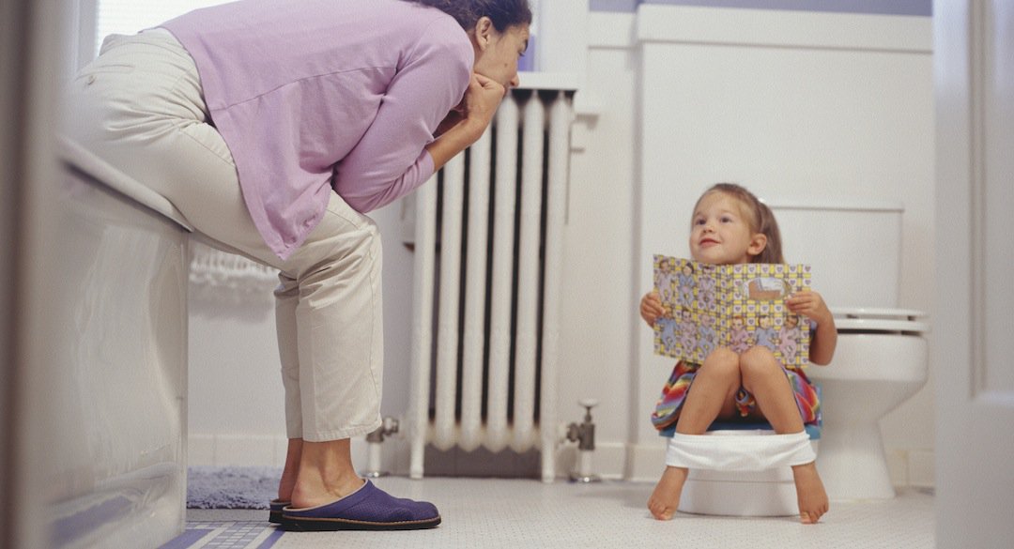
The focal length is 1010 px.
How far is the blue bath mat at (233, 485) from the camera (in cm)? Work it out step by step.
Edges: (186, 487), (278, 488)
True size ≈ 16.3 cm
Apparent size = sqrt((278 - 186)^2 + (488 - 487)^2) = 92 px
Distance = focal length * true size / apparent size = 1010 * 16.3 / 92 = 178.9 cm
